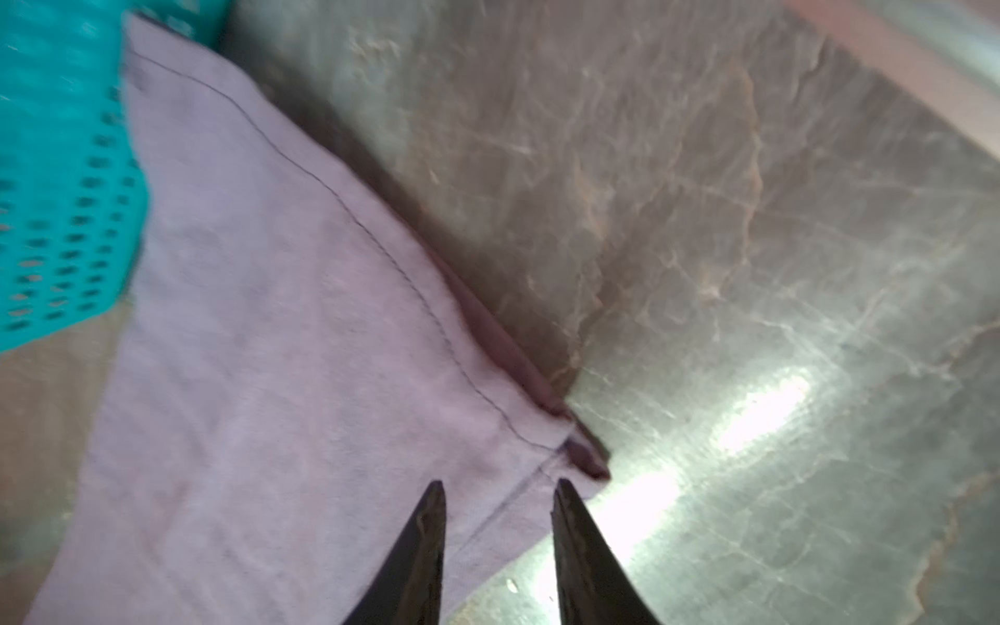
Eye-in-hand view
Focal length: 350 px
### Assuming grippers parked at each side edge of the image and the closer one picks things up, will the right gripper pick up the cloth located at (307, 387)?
No

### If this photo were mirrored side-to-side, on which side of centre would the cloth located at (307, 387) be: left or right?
Right

